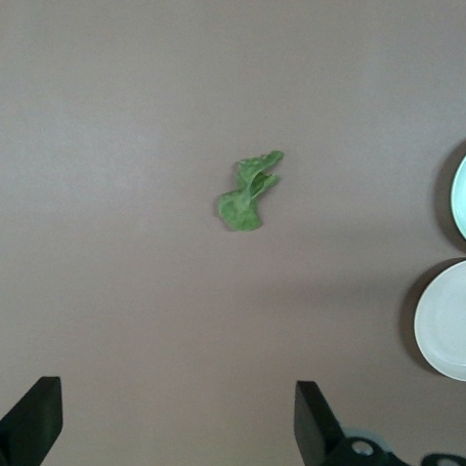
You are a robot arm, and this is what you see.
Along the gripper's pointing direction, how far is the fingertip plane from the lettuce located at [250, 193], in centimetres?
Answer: Still 41.6 centimetres.
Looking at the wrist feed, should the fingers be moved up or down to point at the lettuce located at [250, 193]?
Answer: Move up in the image.
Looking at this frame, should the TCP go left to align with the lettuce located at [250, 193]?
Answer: no
